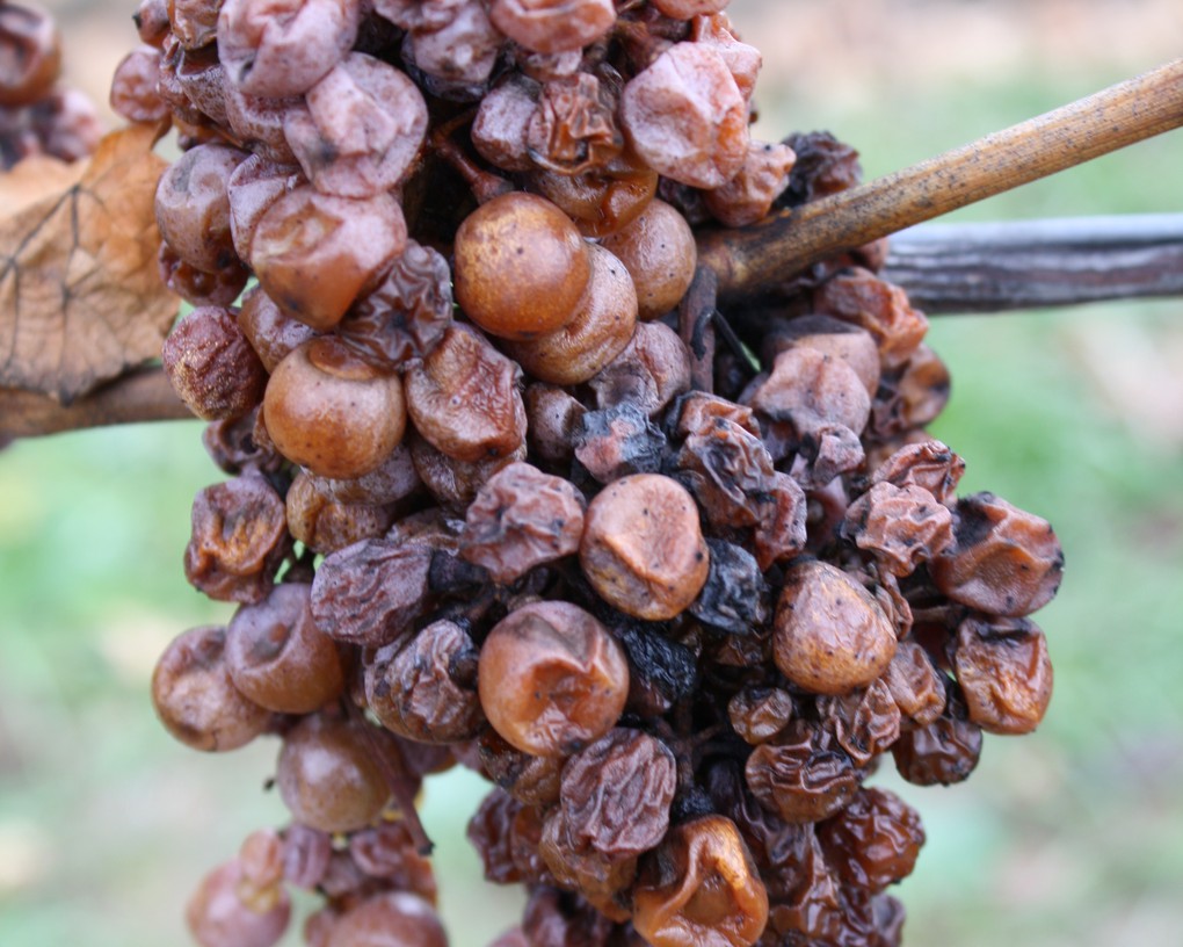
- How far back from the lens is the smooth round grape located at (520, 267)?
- ~17.1 cm
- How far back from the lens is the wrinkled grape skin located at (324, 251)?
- ~16.6 cm
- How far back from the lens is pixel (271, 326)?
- ~18.0 cm
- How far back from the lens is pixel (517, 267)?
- ~17.1 cm
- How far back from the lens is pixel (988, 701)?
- ~18.7 cm
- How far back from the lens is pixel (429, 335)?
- ~17.1 cm
